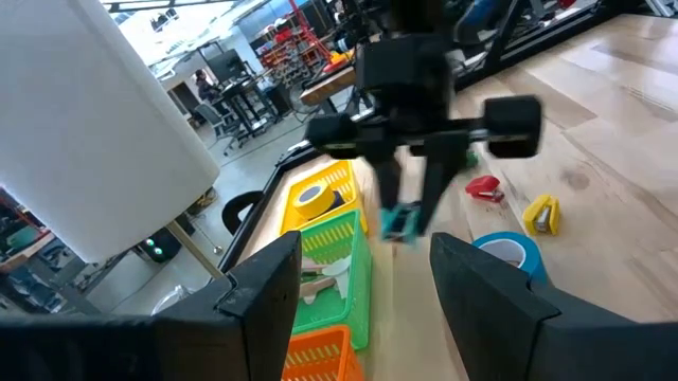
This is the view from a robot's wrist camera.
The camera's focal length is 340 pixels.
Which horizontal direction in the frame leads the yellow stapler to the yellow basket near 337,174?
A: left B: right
A
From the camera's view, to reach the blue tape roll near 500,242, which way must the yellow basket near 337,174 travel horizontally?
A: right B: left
A
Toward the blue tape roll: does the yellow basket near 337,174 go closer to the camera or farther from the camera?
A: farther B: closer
B
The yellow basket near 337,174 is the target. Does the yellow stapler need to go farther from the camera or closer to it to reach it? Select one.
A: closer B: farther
B
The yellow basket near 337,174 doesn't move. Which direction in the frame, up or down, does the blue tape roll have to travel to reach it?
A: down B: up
B
